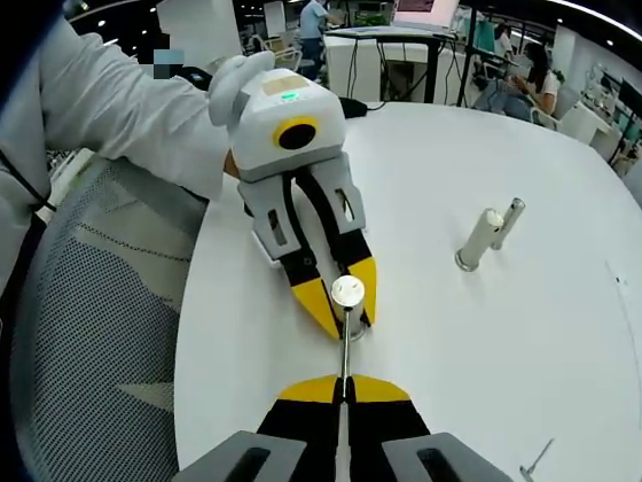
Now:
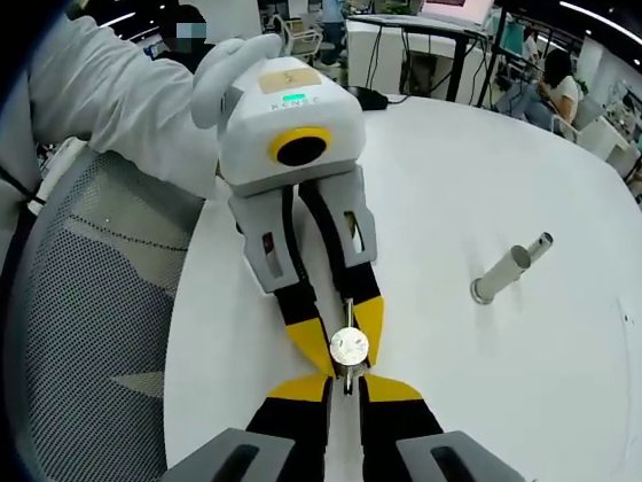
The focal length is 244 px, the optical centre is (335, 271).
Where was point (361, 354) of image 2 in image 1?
[359, 296]
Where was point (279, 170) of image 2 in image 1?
[280, 155]
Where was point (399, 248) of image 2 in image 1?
[387, 228]
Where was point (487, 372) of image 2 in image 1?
[482, 329]
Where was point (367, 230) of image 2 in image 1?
[355, 203]
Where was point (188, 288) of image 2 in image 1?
[197, 280]
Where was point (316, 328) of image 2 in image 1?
[318, 288]
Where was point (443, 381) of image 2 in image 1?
[440, 339]
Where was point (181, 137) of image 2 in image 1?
[191, 140]
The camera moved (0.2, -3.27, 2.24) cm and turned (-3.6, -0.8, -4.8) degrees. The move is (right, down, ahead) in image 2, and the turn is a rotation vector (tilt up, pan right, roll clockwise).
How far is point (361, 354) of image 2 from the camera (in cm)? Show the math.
In image 1: (359, 296)
Lens distortion: small
With the camera's turn undone = (359, 296) rotated by (3.6, 0.8, 4.8) degrees = (361, 283)
Disparity in y = 283 - 354 = -71 px
Pixels from centre = 283 - 271 = 12 px
Depth = (focal length * move down - pixels from centre * move ahead) / disparity = (244 * (-3.27) - 12 * 2.24) / (-71) = (-797.88 - 26.88) / (-71) = -824.76 / (-71) = 11.6 cm
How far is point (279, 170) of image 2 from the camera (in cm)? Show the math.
In image 1: (280, 155)
Lens distortion: too large to triangulate
Depth by eye ~ 11.0 cm
